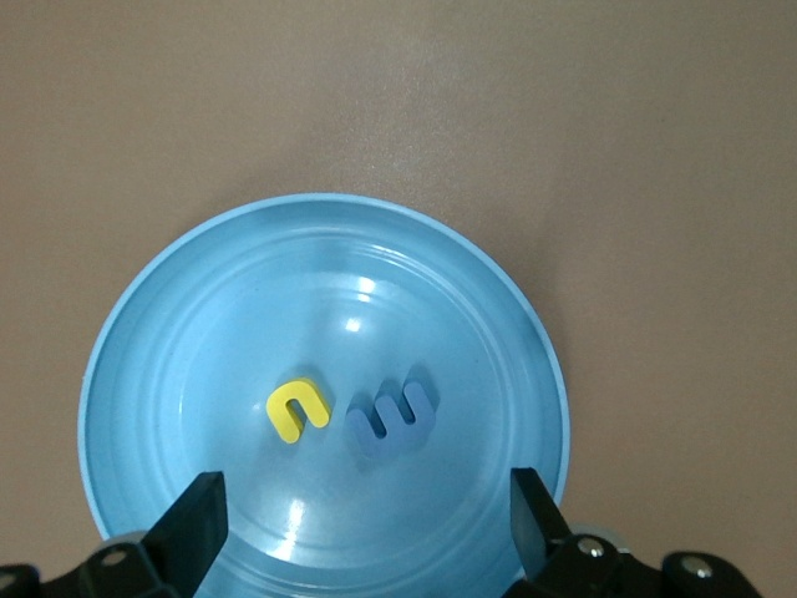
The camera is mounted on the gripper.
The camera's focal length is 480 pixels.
So is the blue plate seen at (350, 293) left of the fingers, or right of them?
1. left
2. right
Answer: 1.
Depth to the blue plate seen at (350, 293), please.
1. 2.5 in
2. 4.6 in
3. 14.8 in
4. 8.2 in
Answer: 4.
Homework: in the wrist camera image, how far above or below the gripper axis is the blue plate seen at (350, 293)?
1. 2.3 in down
2. 2.3 in up
Answer: 2.
